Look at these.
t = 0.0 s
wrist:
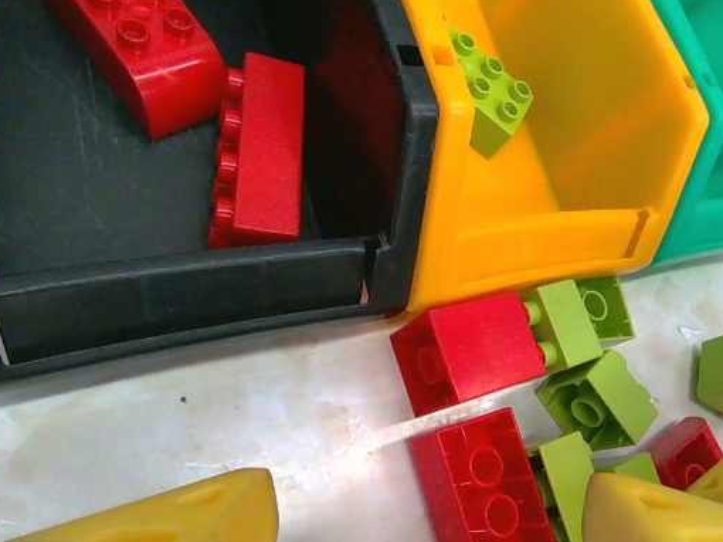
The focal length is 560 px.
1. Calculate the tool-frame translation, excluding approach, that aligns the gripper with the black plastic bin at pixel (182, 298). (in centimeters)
6.3 centimeters to the left, 0.9 centimeters up
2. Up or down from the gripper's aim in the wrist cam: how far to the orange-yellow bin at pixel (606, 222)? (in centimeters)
0.3 centimeters up
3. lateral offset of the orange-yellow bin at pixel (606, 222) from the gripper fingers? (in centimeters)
6.8 centimeters to the right
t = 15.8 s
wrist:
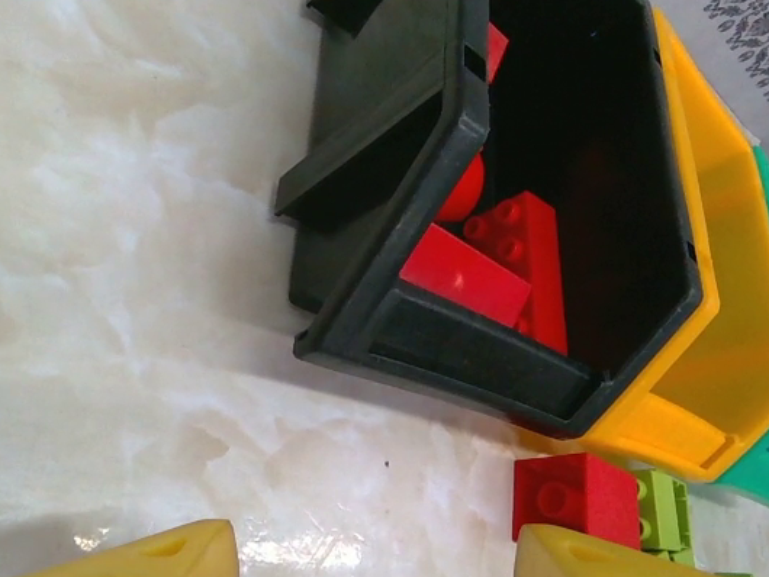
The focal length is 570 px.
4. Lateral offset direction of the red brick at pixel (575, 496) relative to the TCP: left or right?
right
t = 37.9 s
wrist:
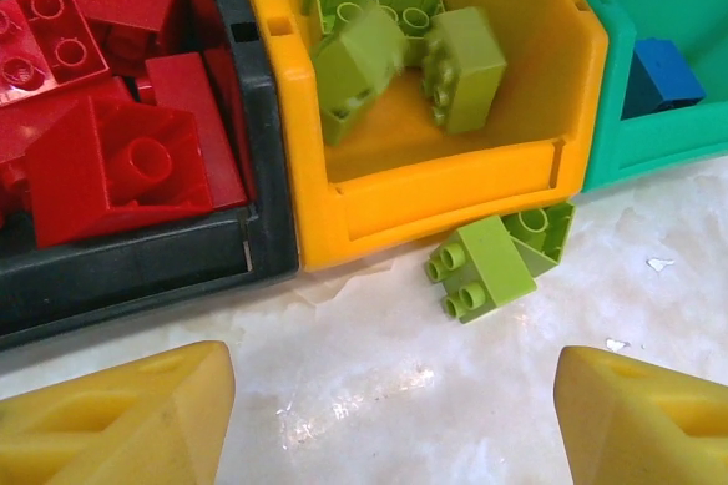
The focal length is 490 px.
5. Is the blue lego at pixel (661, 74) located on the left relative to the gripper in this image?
no
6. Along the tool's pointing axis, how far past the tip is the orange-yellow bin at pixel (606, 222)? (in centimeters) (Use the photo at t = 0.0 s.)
13.7 centimeters
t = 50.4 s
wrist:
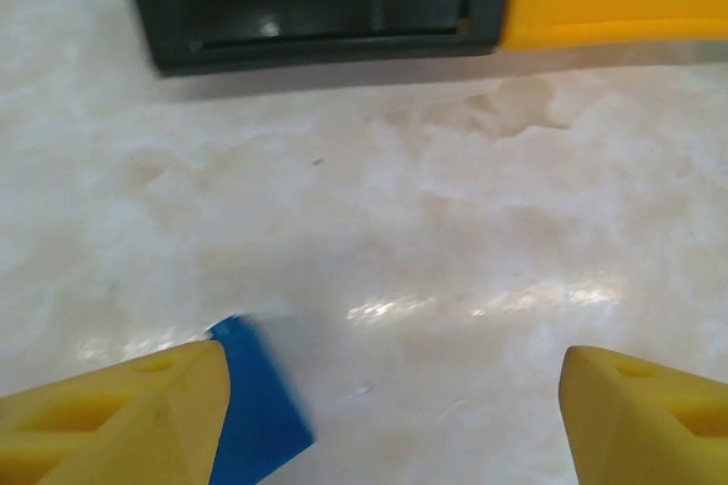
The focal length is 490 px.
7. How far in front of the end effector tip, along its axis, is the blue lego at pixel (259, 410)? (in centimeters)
4.1 centimeters
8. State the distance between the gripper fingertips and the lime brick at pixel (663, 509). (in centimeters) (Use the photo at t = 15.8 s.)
19.1 centimeters
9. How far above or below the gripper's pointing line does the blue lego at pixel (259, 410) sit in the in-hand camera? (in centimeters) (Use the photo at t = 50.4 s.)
6.2 centimeters down
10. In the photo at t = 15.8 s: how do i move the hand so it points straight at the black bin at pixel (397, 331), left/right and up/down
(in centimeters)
0.5 centimeters to the right, 1.0 centimeters up
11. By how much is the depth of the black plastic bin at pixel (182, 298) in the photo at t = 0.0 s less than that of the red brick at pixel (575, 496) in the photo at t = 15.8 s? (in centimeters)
6.4 centimeters
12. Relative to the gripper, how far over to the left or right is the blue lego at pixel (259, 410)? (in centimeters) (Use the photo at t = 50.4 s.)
4.4 centimeters to the left
